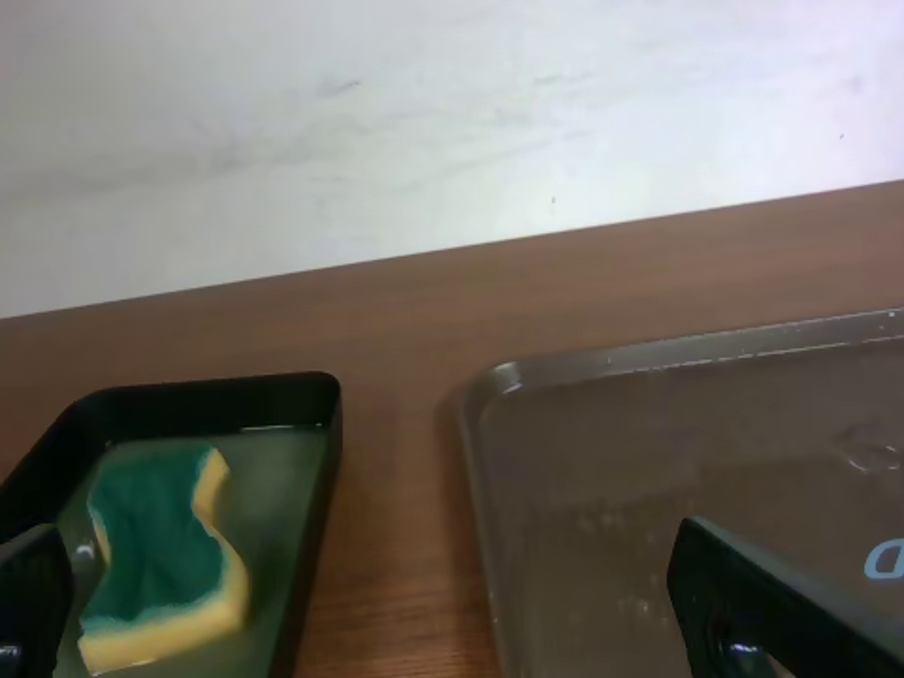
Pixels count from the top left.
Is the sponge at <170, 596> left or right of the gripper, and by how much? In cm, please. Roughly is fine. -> 9 centimeters left
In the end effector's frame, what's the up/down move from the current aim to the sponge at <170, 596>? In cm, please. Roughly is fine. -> 14 centimeters down
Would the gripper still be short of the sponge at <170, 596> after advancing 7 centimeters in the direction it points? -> Yes
